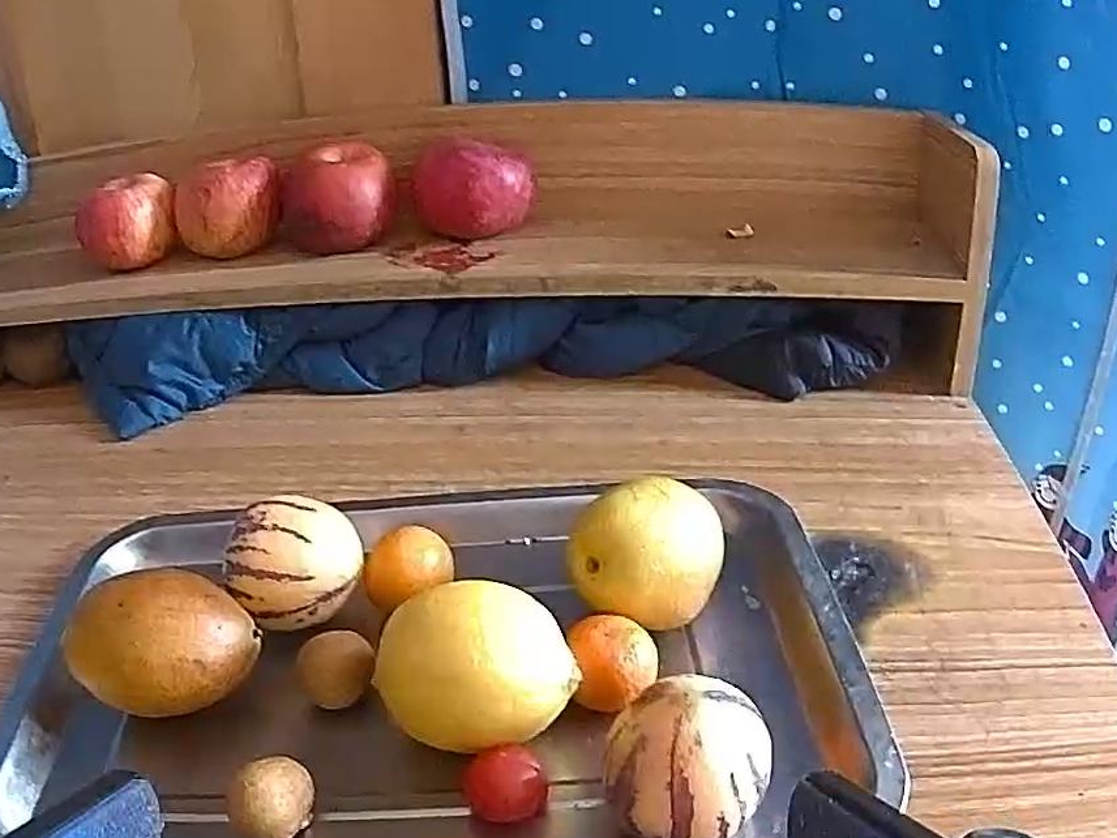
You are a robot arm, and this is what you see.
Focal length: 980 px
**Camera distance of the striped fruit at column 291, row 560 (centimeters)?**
34.8 cm

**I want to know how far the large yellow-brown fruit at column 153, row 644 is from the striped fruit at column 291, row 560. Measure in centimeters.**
6.1 cm

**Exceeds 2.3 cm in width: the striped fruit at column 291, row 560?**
yes

